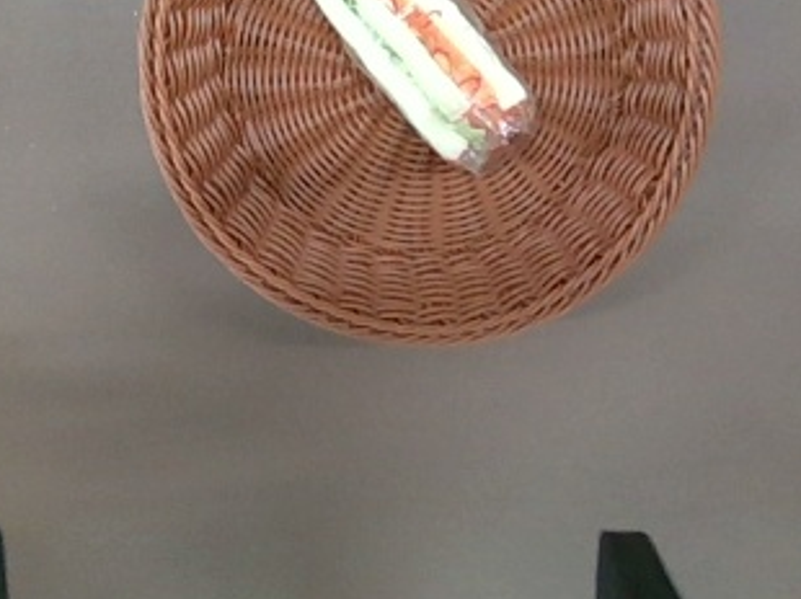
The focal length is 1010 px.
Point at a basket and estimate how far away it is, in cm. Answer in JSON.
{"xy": [301, 174], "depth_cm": 56.5}
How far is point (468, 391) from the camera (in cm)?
61.5
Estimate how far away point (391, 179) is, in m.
0.56
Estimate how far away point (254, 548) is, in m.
0.65
